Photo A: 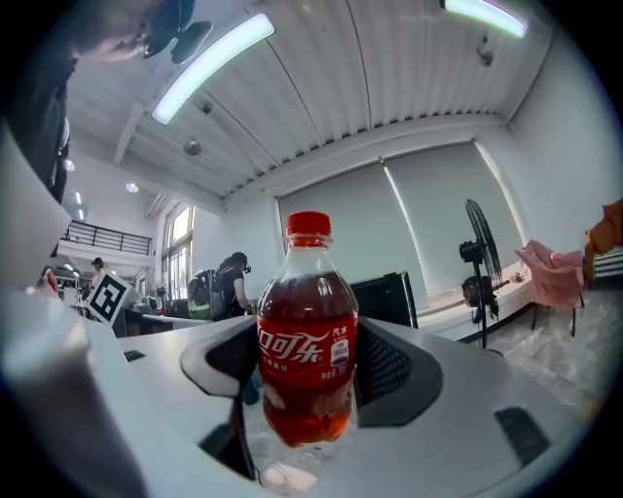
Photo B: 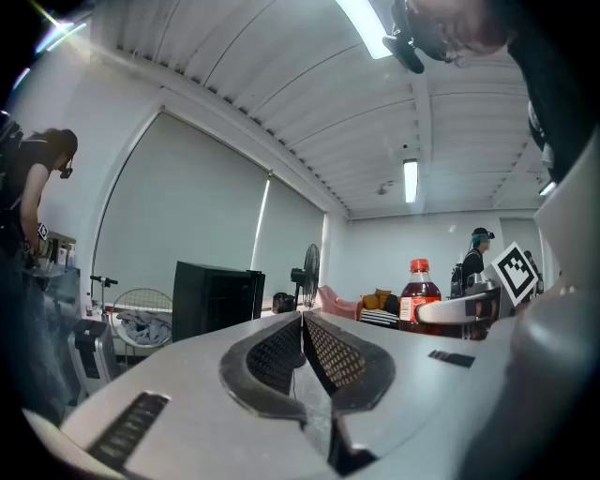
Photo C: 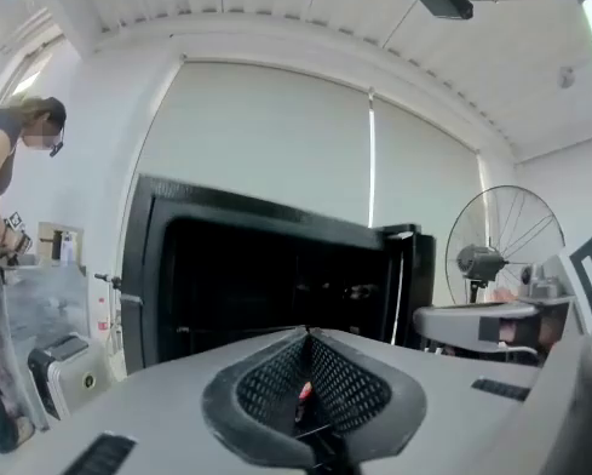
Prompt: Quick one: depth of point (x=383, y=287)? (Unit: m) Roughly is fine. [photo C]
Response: roughly 0.3m

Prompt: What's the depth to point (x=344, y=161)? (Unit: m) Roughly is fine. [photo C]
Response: roughly 1.3m

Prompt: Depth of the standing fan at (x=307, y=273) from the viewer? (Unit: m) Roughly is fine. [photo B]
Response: roughly 1.6m

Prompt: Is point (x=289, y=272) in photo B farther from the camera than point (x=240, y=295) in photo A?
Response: yes

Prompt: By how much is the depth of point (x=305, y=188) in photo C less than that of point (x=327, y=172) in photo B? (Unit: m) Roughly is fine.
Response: 1.3m

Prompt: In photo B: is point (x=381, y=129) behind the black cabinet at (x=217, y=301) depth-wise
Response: yes

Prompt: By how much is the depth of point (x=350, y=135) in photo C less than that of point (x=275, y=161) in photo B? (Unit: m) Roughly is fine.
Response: 0.7m

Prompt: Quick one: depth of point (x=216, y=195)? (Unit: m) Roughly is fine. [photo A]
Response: roughly 2.5m

